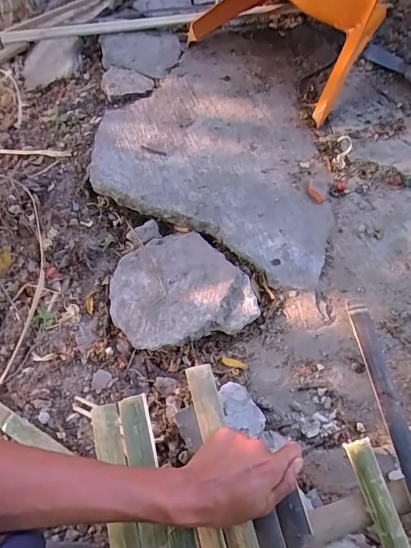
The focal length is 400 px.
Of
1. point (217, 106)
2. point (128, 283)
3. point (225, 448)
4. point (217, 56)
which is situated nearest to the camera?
point (225, 448)

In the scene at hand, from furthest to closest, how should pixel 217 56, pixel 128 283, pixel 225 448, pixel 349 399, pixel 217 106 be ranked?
pixel 217 56, pixel 217 106, pixel 128 283, pixel 349 399, pixel 225 448

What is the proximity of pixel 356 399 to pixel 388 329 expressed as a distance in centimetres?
12.2

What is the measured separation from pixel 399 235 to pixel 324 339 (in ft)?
0.783

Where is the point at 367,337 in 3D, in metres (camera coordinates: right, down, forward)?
(0.204, 0.079, 0.503)

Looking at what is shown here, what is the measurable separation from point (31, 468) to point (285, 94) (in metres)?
0.829

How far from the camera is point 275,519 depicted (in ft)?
1.416

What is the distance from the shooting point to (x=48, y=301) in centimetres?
66.4

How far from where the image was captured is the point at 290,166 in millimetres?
761

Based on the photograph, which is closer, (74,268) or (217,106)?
(74,268)

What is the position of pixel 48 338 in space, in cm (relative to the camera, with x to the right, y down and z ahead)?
(-24.2, 10.0, 61.9)

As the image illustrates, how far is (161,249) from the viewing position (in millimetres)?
670

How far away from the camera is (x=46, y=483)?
34.7cm

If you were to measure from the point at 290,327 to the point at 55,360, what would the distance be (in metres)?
0.363

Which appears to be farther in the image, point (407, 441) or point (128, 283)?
point (128, 283)

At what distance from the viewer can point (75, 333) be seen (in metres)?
0.624

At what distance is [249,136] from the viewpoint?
785 mm

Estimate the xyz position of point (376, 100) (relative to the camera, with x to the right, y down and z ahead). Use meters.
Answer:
(0.367, -0.373, 0.858)

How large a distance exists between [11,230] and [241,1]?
710mm

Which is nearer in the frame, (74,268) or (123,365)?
(123,365)

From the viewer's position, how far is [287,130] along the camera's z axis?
2.665ft

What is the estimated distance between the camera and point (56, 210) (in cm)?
70.2

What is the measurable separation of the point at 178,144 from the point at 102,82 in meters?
0.216
